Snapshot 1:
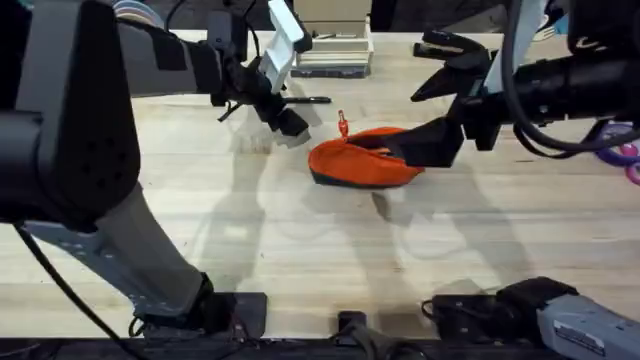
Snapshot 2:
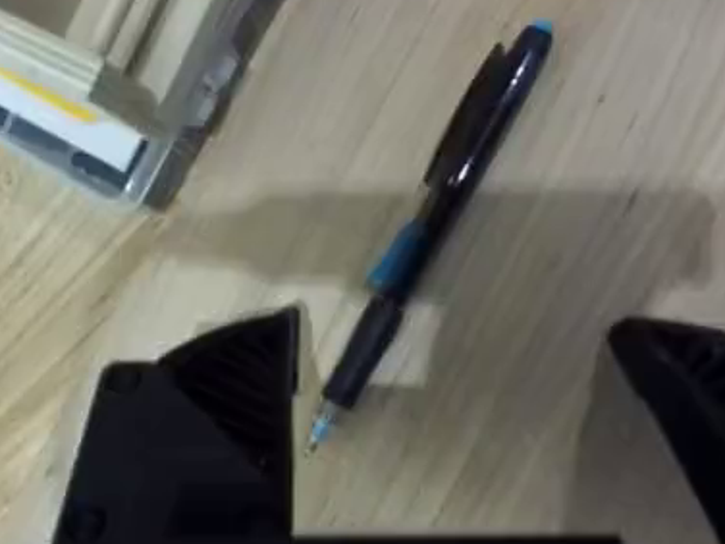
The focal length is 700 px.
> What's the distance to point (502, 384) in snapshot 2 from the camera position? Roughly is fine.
It's about 22 cm away.
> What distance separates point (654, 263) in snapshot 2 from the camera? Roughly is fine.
Estimated at 21 cm.
